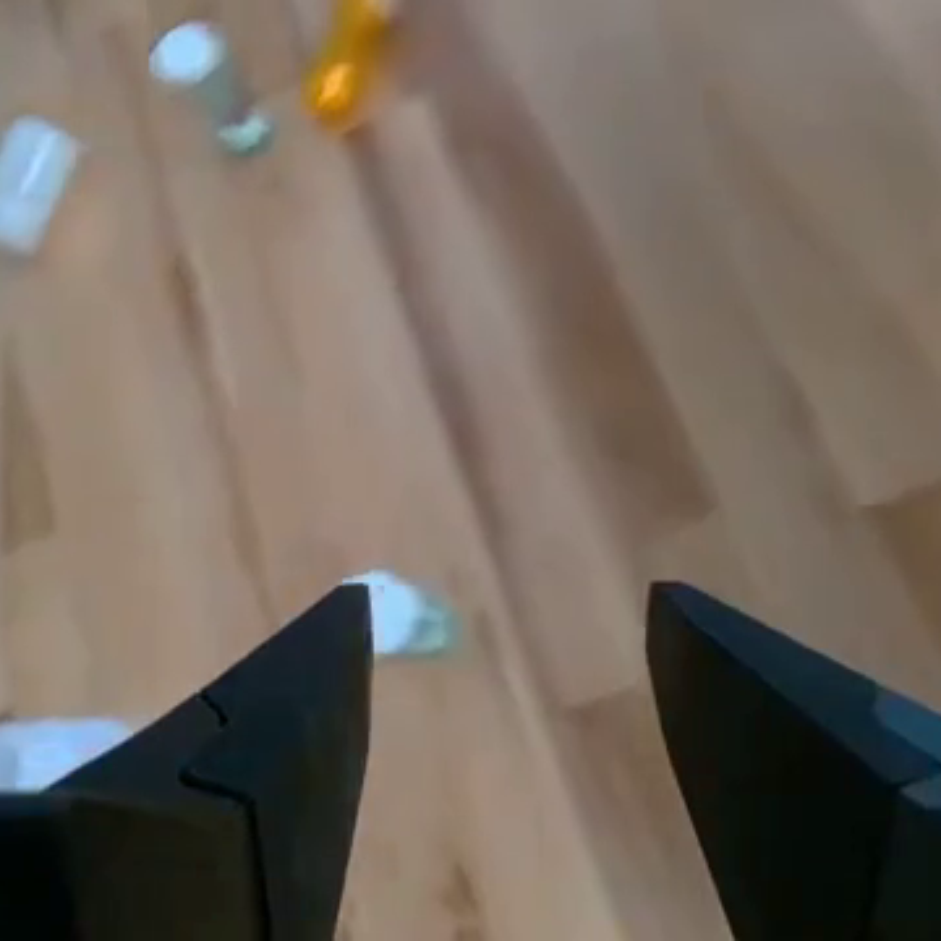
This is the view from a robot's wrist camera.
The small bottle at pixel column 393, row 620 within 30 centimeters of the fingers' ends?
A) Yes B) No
A

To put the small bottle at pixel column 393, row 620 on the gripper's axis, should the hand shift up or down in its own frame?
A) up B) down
B

